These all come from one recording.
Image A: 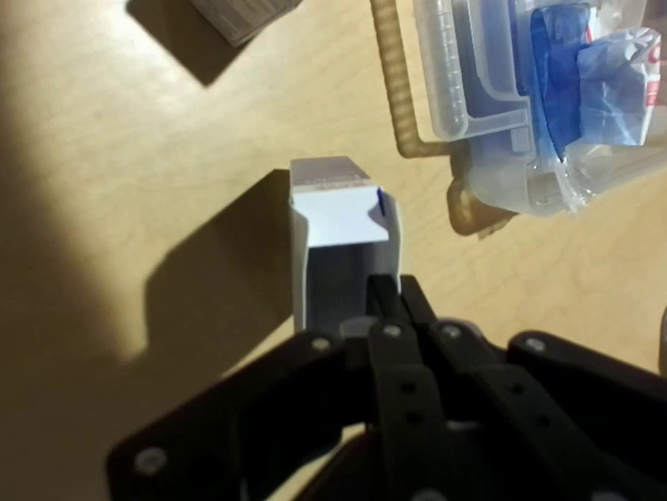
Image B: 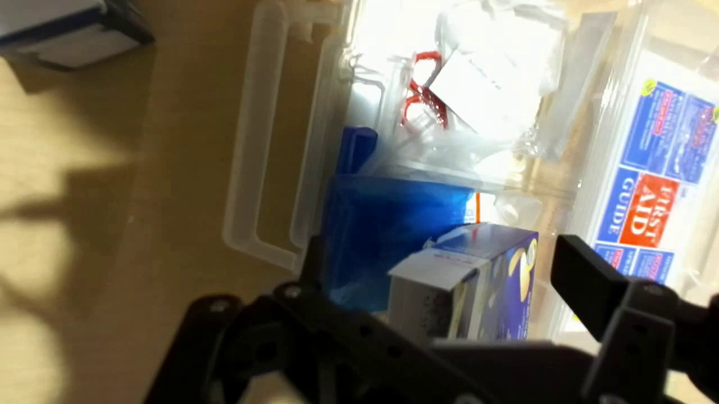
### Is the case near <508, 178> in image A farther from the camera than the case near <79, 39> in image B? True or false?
true

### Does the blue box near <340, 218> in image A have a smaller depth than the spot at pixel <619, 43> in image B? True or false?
true

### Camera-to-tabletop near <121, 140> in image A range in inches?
roughly 9.7 in

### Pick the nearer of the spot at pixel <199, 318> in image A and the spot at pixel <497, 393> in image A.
the spot at pixel <497, 393> in image A

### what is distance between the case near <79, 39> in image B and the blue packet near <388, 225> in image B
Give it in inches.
roughly 6.9 in

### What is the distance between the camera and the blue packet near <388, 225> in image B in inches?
roughly 9.5 in

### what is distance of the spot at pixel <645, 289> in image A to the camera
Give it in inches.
roughly 18.8 in

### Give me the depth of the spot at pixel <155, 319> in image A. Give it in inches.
roughly 10.6 in

